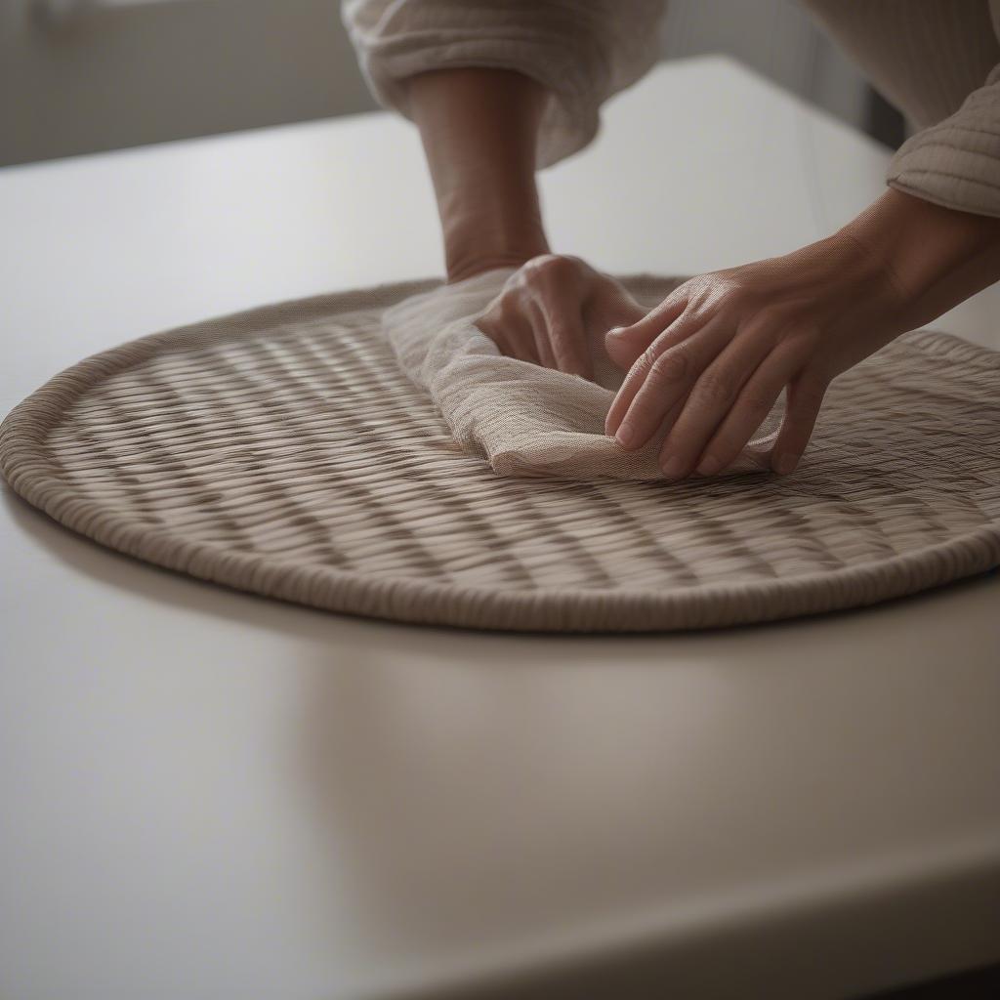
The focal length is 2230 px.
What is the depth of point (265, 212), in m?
2.019
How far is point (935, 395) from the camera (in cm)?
143.0
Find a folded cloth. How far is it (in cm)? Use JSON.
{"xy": [523, 394], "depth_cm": 135.0}
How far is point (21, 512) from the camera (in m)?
1.303
